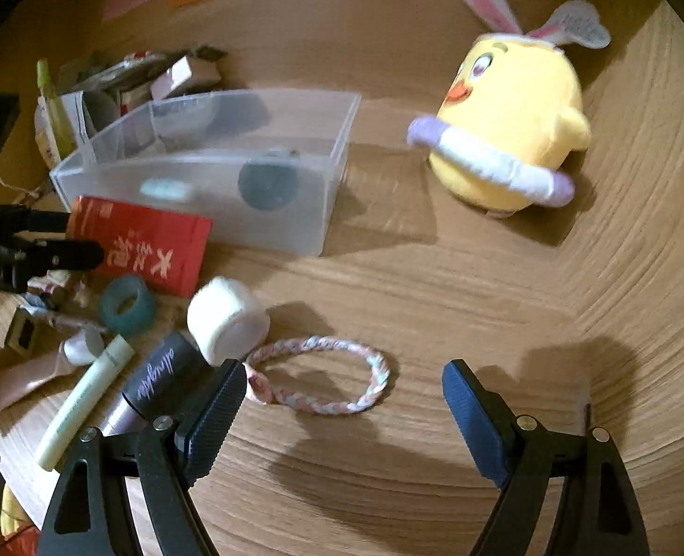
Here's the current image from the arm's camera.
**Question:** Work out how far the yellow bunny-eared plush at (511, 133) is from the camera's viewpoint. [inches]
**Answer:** Around 6.4 inches

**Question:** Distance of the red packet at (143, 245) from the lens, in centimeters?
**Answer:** Around 16.4 centimeters

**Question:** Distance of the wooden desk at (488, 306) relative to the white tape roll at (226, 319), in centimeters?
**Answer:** Around 16.1 centimeters

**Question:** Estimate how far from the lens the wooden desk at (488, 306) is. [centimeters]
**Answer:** Around 17.8 centimeters

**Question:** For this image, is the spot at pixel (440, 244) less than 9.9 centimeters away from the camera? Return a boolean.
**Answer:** False

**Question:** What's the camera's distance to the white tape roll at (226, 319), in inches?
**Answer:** Around 4.6 inches

